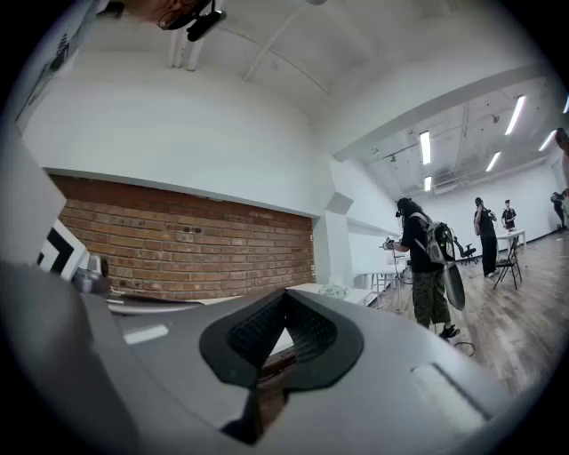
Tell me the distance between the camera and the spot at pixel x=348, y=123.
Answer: 122.5cm
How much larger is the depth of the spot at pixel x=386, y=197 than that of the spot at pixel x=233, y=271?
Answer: 266.7cm
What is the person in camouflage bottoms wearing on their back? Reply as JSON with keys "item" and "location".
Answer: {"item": "backpack", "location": "on the person's back"}
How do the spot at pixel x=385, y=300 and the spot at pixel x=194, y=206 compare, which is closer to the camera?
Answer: the spot at pixel x=194, y=206
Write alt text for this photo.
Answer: A fisheye view past a gripper's dark jaws shows a bright white room with people standing on the right.
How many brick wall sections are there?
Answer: One
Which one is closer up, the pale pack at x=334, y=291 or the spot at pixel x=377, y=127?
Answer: the pale pack at x=334, y=291
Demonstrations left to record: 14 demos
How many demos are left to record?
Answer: 14 demos
